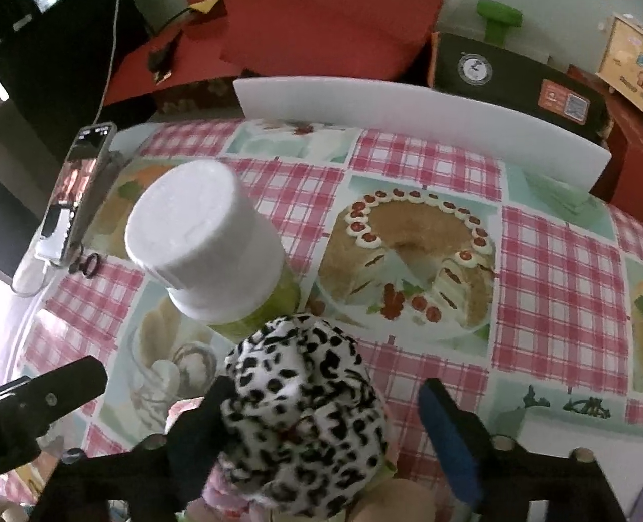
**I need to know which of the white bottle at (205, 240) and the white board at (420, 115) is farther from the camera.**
The white board.

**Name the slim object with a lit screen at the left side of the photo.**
It is a smartphone.

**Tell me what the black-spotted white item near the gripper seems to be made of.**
It seems to be made of soft fabric.

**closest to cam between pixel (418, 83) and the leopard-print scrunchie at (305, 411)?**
The leopard-print scrunchie at (305, 411).

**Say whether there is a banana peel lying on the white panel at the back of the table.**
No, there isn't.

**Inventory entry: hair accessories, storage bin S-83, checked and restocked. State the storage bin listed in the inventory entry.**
Bin S-83.

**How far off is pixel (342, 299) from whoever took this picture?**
About 0.184 metres.

